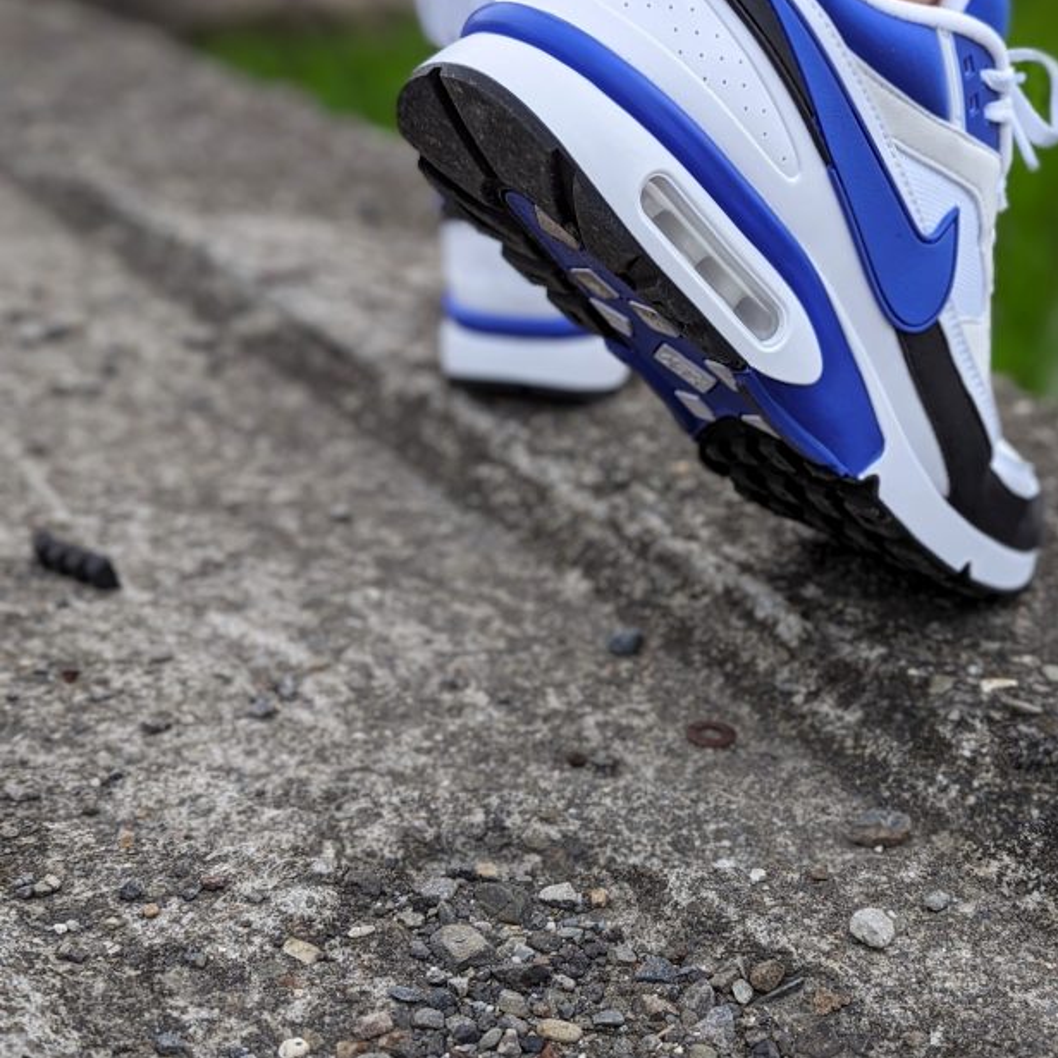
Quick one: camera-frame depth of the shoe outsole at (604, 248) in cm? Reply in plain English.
That's 78.3 cm.
